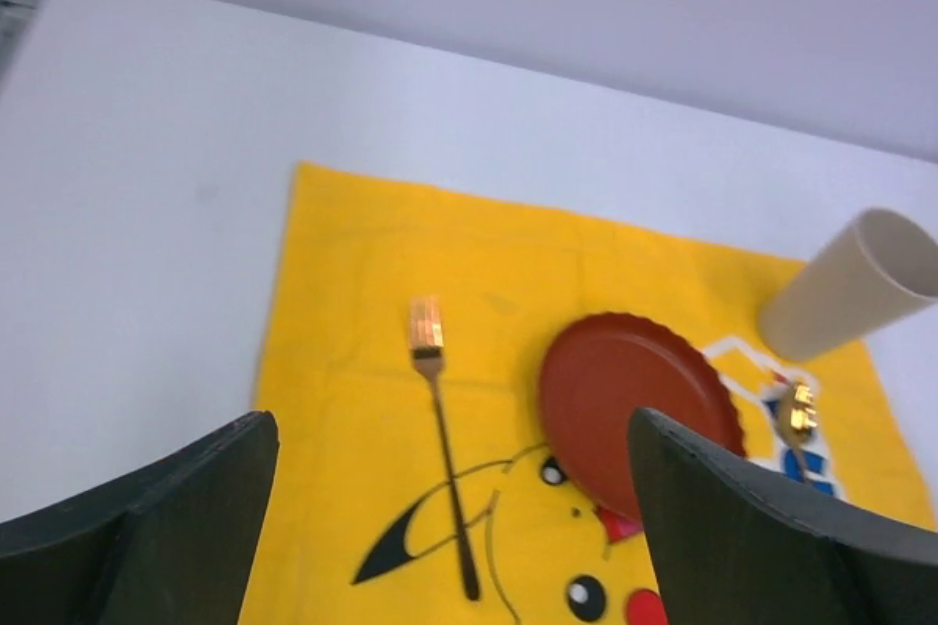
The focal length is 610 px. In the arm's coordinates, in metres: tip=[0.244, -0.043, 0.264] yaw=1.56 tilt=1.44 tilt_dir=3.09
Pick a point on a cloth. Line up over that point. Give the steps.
Cloth: at (355, 608)
Where the gripper would land: (347, 601)
Gap right in the image ≈ 0.005 m
Gap up in the image ≈ -0.003 m
Image right, in the arm's axes = (cos(yaw), sin(yaw)) = (cos(1.56), sin(1.56)) = (0.011, 1.000)
Image up, in the arm's axes = (-sin(yaw), cos(yaw)) = (-1.000, 0.011)
Move = gap right · image right + gap up · image up = 0.005 · (0.011, 1.000) + (-0.003) · (-1.000, 0.011) = (0.003, 0.005) m
Goal = tip + move = (0.244, -0.043) + (0.003, 0.005) = (0.247, -0.038) m
Length of the move = √(0.003² + 0.005²) = 0.006 m
Lined up already (within 0.02 m)? 0.006 < 0.02, so yes
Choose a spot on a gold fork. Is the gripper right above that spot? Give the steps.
Gold fork: at (426, 319)
Where the gripper would land: (347, 601)
Gap right in the image ≈ 0.041 m
Gap up in the image ≈ 0.203 m
Image right, in the arm's axes = (cos(yaw), sin(yaw)) = (cos(1.56), sin(1.56)) = (0.011, 1.000)
Image up, in the arm's axes = (-sin(yaw), cos(yaw)) = (-1.000, 0.011)
Move = gap right · image right + gap up · image up = 0.041 · (0.011, 1.000) + 0.203 · (-1.000, 0.011) = (-0.203, 0.043) m
Goal = tip + move = (0.244, -0.043) + (-0.203, 0.043) = (0.041, 0.000) m
Length of the move = √((-0.203)² + 0.043²) = 0.208 m
Lined up (within 0.02 m)? 0.208 ≥ 0.02, so no
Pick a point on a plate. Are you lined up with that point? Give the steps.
Plate: at (613, 363)
Where the gripper would land: (347, 601)
Gap right in the image ≈ 0.195 m
Gap up in the image ≈ 0.187 m
Image right, in the arm's axes = (cos(yaw), sin(yaw)) = (cos(1.56), sin(1.56)) = (0.011, 1.000)
Image up, in the arm's axes = (-sin(yaw), cos(yaw)) = (-1.000, 0.011)
Move = gap right · image right + gap up · image up = 0.195 · (0.011, 1.000) + 0.187 · (-1.000, 0.011) = (-0.185, 0.197) m
Goal = tip + move = (0.244, -0.043) + (-0.185, 0.197) = (0.059, 0.154) m
Length of the move = √((-0.185)² + 0.197²) = 0.270 m
Lined up (within 0.02 m)? 0.270 ≥ 0.02, so no
